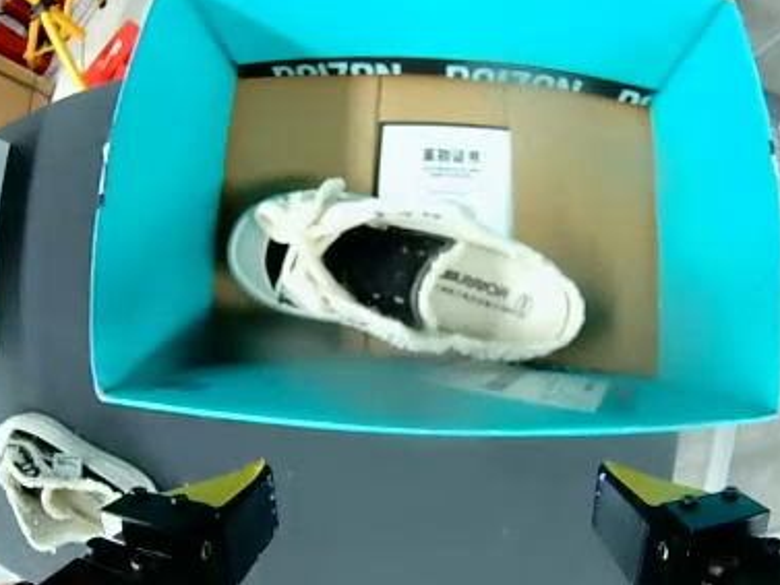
> Seen from the wrist camera, is moving the box at [241, 19] toward the shoe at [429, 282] a move to the right or to the left?
right
> Compared with the box at [241, 19], is the white paper slip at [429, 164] further right or left in the photo?
right
> Looking at this image, is the shoe too wide for a gripper whose fingers open to 0.18 metres? (yes/no)
No
